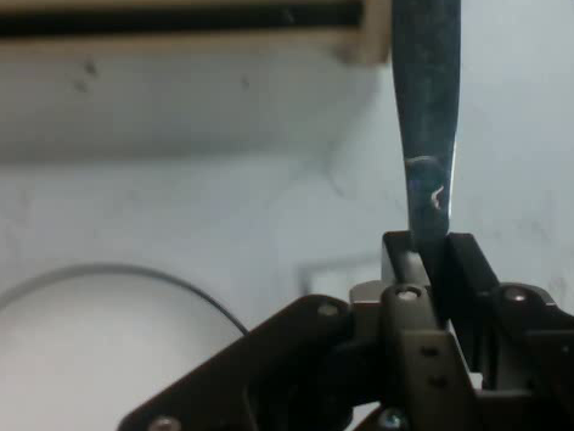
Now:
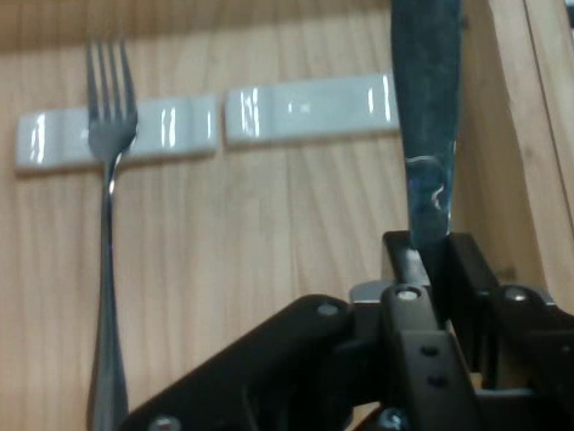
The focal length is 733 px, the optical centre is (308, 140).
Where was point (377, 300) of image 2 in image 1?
on the gripper
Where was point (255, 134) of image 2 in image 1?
out of view
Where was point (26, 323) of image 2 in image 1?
out of view
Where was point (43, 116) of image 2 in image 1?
out of view
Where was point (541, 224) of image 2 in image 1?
out of view
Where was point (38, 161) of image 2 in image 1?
out of view
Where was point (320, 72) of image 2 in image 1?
out of view
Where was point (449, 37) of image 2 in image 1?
moved
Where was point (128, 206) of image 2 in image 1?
out of view
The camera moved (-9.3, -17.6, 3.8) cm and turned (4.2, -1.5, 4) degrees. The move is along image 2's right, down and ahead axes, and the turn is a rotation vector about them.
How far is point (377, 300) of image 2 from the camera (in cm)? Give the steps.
Match in image 1: it moves with the camera, so can't triangulate
Depth by eye ≈ 14.5 cm
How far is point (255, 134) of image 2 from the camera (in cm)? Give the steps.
Match in image 1: out of view, so can't triangulate
Depth by eye ≈ 41.0 cm
